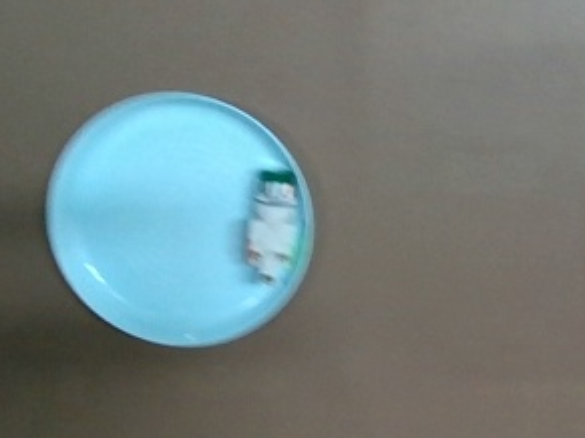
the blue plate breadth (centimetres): 19.1
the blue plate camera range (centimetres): 57.1
